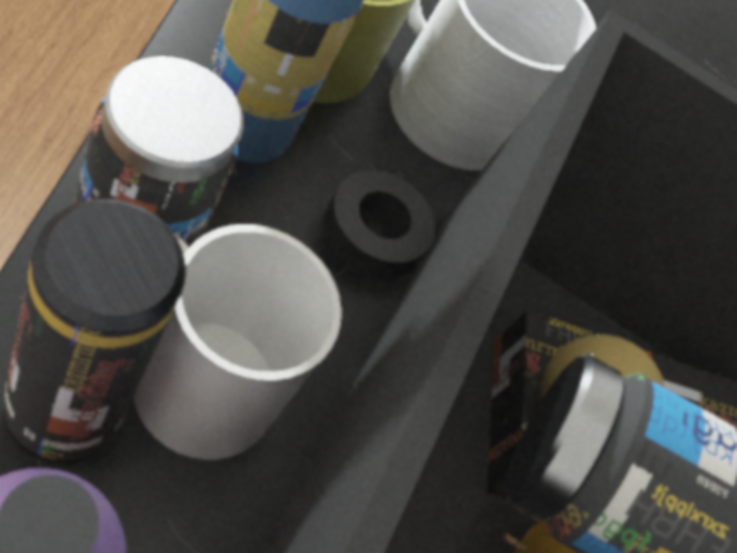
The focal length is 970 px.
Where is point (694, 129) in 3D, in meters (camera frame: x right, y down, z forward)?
(0.156, -0.071, 0.468)

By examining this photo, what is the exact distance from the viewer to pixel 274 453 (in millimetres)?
465

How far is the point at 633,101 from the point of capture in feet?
1.545

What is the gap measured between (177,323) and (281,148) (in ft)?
0.633

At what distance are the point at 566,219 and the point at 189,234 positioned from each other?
0.214m

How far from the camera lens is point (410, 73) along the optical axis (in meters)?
0.586

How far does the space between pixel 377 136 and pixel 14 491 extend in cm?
35.4

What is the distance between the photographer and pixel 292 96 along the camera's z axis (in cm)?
50.1

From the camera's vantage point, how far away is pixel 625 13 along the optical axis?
75.7 cm

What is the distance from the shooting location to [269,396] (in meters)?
0.396

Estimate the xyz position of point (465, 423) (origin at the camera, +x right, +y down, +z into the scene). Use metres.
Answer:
(0.050, 0.075, 0.510)

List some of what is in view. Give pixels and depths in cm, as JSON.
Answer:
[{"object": "jar", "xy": [163, 143], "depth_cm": 40.2}, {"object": "mug", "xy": [474, 75], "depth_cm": 54.3}]

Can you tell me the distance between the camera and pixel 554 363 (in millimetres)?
463

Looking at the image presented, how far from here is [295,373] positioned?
1.264 ft
